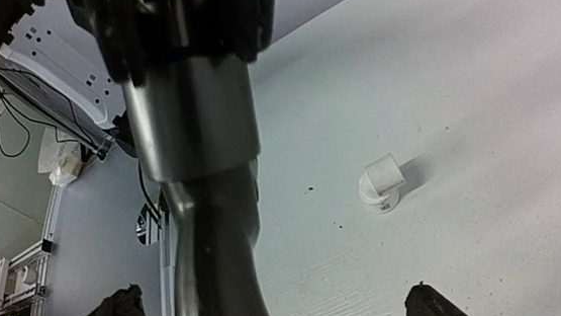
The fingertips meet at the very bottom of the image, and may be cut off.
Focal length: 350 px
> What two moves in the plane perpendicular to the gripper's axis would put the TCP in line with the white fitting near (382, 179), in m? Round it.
right 0.10 metres and down 0.09 metres
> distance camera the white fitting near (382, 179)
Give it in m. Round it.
approx. 0.32 metres
